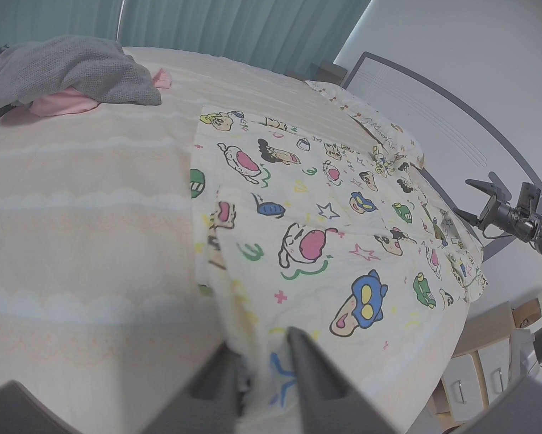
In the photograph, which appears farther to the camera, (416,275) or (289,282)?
(416,275)

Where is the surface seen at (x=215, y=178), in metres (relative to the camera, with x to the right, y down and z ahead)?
(-0.047, -0.033, 0.153)

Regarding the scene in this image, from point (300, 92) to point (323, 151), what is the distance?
2.033 feet

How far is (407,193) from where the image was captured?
363mm

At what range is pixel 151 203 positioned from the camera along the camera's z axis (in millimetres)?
116

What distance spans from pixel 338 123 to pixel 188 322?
65.0 centimetres

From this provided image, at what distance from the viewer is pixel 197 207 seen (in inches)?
4.95

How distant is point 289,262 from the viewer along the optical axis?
0.114m

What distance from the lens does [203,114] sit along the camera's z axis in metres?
0.220

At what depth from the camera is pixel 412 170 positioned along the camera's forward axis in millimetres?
699

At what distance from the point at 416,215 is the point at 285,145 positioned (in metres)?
0.277

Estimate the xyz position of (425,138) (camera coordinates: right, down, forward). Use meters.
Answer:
(0.856, -0.455, 0.809)

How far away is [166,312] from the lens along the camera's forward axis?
7.8 centimetres

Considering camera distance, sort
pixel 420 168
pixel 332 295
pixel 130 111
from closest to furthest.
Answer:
pixel 332 295 < pixel 130 111 < pixel 420 168

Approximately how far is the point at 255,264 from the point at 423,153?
1.132 m

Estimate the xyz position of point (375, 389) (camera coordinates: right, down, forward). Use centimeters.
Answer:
(7.2, 11.4, 8.2)

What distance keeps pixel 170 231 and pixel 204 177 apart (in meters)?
0.058

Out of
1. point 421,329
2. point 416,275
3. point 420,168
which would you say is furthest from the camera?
point 420,168

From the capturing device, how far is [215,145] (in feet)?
0.604

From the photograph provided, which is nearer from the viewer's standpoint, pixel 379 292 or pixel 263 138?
pixel 379 292

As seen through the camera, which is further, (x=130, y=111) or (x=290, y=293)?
(x=130, y=111)

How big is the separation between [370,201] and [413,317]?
0.174 m

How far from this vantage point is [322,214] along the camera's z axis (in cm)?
18.6
